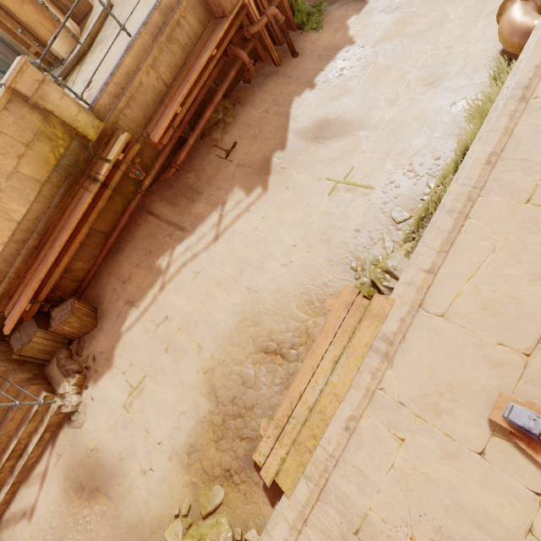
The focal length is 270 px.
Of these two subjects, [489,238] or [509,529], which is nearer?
[509,529]

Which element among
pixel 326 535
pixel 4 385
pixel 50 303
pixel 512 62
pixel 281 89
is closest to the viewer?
pixel 326 535

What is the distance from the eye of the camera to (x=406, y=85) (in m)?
6.04

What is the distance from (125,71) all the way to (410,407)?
316 inches

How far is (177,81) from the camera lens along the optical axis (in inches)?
256

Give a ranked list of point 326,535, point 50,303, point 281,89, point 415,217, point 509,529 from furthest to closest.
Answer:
point 281,89 → point 50,303 → point 415,217 → point 326,535 → point 509,529

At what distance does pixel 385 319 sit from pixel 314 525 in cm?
251

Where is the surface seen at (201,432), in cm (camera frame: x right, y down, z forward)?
(-111, 262, 437)

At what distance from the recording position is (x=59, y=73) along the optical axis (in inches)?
303

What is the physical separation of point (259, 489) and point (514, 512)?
9.06 ft

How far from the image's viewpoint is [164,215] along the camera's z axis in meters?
6.87

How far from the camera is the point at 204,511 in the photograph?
3.81 metres

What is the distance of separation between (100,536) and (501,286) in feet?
21.8

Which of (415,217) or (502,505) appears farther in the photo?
(415,217)

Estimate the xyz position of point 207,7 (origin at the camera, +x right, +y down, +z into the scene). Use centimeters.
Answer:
(-151, -630, 647)

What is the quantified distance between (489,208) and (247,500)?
4.91 metres

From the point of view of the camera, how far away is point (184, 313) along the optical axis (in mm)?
5449

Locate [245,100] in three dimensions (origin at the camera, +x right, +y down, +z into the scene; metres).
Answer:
(-0.70, -4.77, 7.58)

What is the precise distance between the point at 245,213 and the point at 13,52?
34.6 feet

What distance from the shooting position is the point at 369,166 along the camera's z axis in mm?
5410

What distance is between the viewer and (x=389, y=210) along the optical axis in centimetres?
473

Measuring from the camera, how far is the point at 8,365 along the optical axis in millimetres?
5453

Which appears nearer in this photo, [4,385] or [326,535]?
[326,535]
